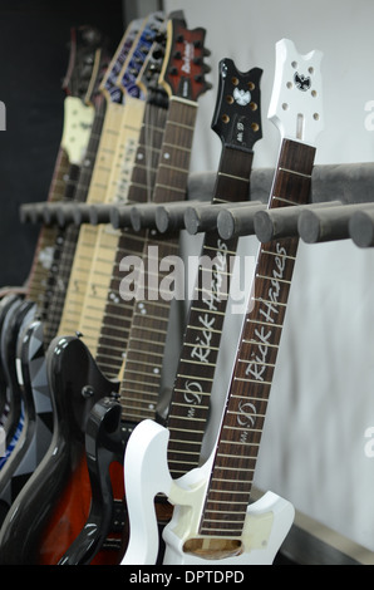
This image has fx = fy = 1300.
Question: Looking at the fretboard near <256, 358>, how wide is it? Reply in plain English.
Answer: To fit around the fretboard near <256, 358>, the fingers should spread 0.05 meters.

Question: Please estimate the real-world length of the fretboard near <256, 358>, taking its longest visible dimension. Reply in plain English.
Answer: The longest visible dimension of the fretboard near <256, 358> is 0.47 meters.

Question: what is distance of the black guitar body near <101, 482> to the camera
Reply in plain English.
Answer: The camera's distance to the black guitar body near <101, 482> comes out to 1.60 meters.

